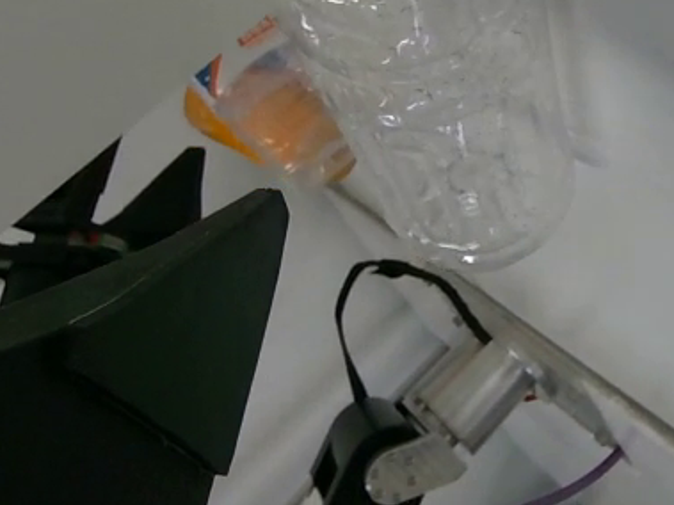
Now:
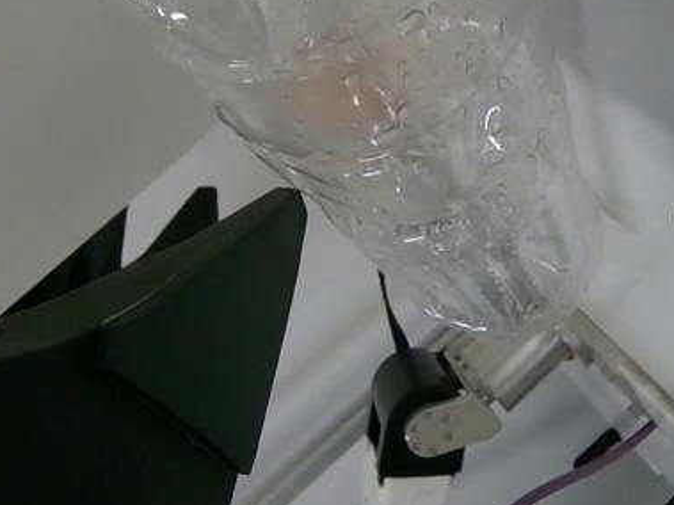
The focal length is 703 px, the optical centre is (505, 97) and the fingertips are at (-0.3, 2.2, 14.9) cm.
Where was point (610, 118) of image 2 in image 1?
[588, 41]
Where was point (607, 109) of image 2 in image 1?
[585, 33]
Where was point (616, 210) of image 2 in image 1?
[585, 145]
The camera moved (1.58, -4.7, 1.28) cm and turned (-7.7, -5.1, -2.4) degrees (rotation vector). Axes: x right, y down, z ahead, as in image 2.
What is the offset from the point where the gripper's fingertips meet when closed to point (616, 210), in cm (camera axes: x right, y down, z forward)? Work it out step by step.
In image 1: (585, 145)
Lens distortion: small
With the camera's turn undone = (585, 145) rotated by (7.7, 5.1, 2.4) degrees = (649, 55)
Disparity in y = 55 - 210 = -155 px
Pixels from centre = 55 - 97 = -42 px
Depth = (focal length * move down - pixels from centre * move ahead) / disparity = (703 * (-4.7) - (-42) * 1.28) / (-155) = (-3304.1 - (-53.76)) / (-155) = -3250.34 / (-155) = 21.0 cm
Right of the camera = (x - centre x) * depth / focal length = (616 - 505) * 21.0 / 703 = 3.3 cm
Down from the camera = (y - centre y) * depth / focal length = (210 - 97) * 21.0 / 703 = 3.4 cm
From the fingertips = (right, down, depth) - fingertips = (3.3, 3.4, 21.0) - (-0.3, 2.2, 14.9) = (3.6, 1.2, 6.1) cm
Between the fingers? no
